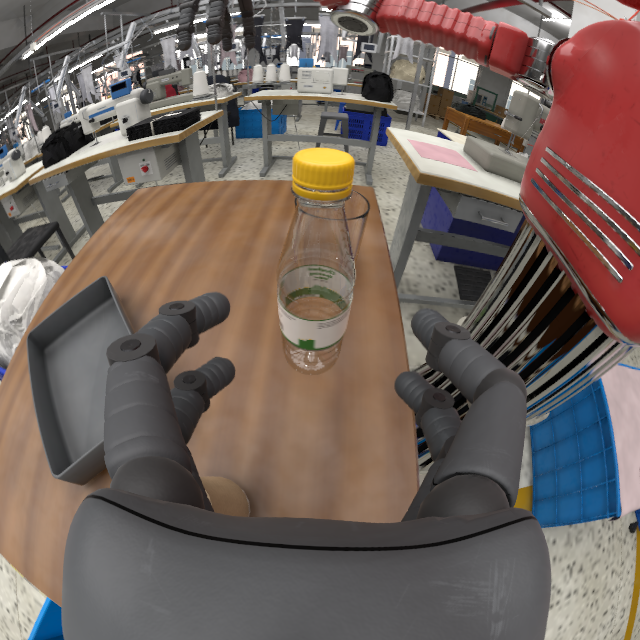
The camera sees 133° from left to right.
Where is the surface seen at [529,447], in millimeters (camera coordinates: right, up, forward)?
(919, -559, 873)

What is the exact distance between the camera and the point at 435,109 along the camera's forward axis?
556.3cm

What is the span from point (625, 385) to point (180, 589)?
1301 millimetres

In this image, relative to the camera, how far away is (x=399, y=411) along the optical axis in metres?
0.232

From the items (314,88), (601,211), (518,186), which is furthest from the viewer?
(314,88)

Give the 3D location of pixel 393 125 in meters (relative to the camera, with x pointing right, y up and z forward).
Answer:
(1.380, 3.652, 4.160)

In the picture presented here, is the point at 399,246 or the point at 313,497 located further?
the point at 399,246

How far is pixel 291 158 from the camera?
7.599 ft

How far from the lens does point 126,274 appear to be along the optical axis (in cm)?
32.0

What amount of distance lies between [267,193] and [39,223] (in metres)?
3.605

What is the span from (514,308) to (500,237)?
1382mm

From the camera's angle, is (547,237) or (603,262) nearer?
(603,262)

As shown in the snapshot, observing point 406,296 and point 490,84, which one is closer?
point 406,296

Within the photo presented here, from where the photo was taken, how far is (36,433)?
170 millimetres

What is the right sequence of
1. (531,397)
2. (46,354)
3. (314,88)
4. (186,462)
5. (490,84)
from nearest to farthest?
(186,462) < (46,354) < (531,397) < (314,88) < (490,84)

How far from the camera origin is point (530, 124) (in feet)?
1.888

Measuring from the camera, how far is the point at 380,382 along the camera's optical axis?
0.817 ft

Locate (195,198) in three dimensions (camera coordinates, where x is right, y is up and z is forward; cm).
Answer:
(-23.6, 23.0, 45.1)

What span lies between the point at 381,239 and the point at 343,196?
0.278 m

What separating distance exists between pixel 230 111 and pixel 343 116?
1339mm

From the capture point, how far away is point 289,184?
1.604 feet

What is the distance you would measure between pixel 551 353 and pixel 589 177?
9.33 inches

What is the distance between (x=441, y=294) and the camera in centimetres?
139.3
